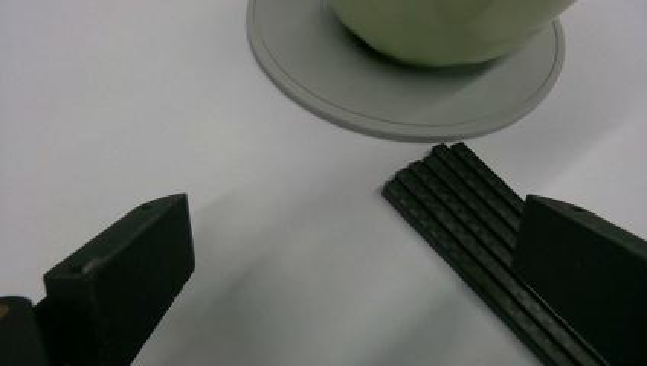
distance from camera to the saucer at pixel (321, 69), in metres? 0.149 metres
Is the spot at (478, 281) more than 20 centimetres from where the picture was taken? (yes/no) no
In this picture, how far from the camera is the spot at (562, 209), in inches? 2.9 inches
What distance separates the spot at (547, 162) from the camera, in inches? 5.3 inches
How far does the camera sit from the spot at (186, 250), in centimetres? 8.2 centimetres
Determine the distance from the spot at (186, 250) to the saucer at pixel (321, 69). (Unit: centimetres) 10.1 centimetres
